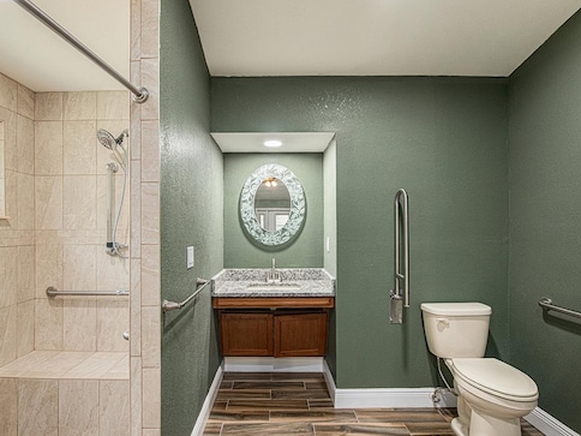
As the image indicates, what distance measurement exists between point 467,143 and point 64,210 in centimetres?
304

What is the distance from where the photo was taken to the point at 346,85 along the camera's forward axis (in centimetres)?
266

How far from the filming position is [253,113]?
2.68 meters

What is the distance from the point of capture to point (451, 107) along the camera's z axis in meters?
2.65

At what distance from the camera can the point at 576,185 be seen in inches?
78.3

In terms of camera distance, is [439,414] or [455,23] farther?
[439,414]

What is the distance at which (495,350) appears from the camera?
2.61m

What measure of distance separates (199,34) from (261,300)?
1849mm

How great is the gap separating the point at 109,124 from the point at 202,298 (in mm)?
1485

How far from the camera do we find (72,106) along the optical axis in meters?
2.67

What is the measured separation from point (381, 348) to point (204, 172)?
179 centimetres

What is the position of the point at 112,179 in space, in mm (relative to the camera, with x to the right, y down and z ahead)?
(-1282, -275, 2603)

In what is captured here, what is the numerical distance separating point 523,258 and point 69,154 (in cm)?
336

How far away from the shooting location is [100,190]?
8.76ft

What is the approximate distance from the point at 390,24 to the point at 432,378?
95.0 inches

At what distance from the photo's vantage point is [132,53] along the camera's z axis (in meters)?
1.43

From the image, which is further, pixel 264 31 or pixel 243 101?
pixel 243 101

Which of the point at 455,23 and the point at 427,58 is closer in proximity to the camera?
the point at 455,23

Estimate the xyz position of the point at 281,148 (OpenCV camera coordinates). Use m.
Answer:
(-0.08, -0.62, 3.18)

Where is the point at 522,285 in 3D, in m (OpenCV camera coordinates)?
(1.64, 0.47, 2.46)

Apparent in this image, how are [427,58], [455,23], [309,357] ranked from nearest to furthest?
[455,23]
[427,58]
[309,357]

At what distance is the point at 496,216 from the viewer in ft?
8.65

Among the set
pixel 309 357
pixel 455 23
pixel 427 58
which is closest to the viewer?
pixel 455 23
